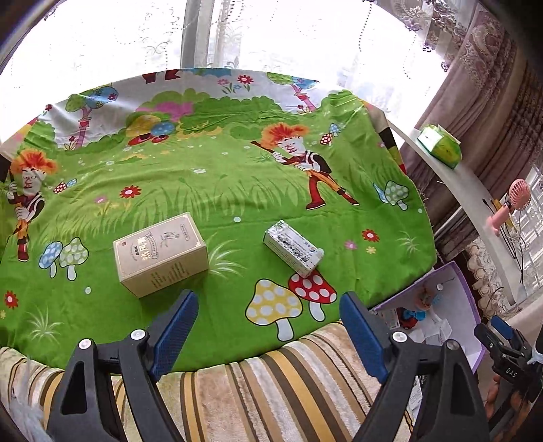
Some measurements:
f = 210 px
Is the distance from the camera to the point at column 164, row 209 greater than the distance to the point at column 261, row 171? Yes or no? No.
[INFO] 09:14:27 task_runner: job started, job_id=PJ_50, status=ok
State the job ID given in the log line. PJ_50
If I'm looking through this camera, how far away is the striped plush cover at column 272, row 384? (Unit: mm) 136mm.
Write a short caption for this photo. Two small boxes on a bright cartoon-print cloth by a curtained window.
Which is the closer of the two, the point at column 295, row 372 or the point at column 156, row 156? The point at column 295, row 372.
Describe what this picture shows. Two small boxes lie on a green cloth printed with cartoon figures and mushrooms, with a striped cover in front, a purple tub of items to the right, and curtained windows behind, while dark gripper fingers reach in from the bottom edge.
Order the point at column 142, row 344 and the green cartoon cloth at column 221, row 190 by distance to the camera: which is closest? The point at column 142, row 344.
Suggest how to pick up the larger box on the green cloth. Grip it gently by two opposite sides so that the box isn't crushed.
